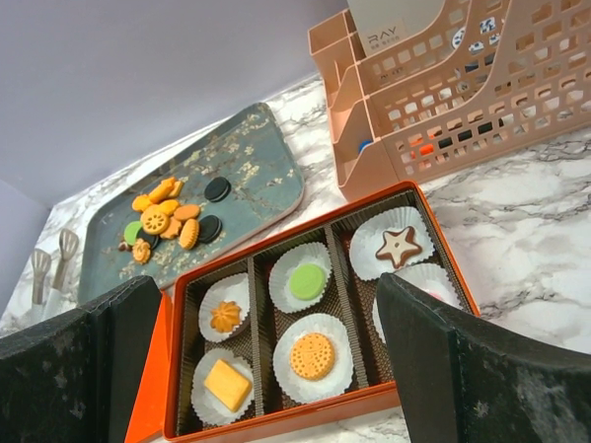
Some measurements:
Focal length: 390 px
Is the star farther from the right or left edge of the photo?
left
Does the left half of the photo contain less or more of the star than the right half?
less
